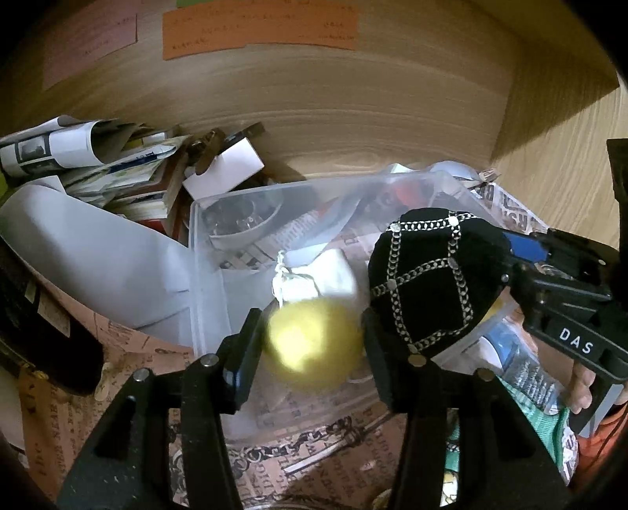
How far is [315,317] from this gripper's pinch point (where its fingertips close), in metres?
0.036

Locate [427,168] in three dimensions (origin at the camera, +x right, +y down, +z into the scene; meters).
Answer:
(0.183, -0.137, 0.341)

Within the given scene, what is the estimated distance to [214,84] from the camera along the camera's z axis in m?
0.189

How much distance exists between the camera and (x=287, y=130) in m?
0.252

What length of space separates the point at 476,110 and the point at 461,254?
32.0cm

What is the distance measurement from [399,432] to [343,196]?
20.2cm

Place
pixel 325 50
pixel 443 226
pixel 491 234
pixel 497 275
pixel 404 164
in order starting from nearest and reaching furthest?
1. pixel 497 275
2. pixel 491 234
3. pixel 443 226
4. pixel 325 50
5. pixel 404 164

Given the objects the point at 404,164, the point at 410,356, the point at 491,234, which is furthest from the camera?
the point at 404,164

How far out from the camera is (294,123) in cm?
24.8

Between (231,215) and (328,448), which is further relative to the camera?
(231,215)

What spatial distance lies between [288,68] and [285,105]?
0.144 feet

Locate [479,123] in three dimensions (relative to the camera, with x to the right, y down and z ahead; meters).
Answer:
(0.280, -0.220, 0.292)

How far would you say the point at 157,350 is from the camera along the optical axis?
0.137m

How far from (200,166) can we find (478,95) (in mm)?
405

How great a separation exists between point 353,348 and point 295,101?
0.250 meters

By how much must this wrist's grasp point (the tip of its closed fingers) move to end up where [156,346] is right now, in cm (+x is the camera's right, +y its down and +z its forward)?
(-10.9, 3.0, 0.2)

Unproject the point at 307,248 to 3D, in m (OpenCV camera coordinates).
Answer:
(-0.006, -0.006, 0.239)

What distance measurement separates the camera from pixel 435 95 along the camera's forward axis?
250mm

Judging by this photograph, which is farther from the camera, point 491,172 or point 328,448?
point 491,172

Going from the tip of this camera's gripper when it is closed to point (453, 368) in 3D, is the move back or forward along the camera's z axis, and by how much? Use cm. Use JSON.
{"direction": "forward", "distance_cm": 2.4}

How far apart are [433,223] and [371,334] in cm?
10.9

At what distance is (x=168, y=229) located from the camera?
7.04 inches

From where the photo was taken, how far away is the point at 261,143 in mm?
255

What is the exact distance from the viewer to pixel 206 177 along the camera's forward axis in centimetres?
19.1

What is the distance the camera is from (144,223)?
16.2 centimetres

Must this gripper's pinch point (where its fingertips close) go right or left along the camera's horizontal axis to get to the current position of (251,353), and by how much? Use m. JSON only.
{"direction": "left", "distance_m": 0.023}

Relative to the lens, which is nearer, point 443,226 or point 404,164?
point 443,226
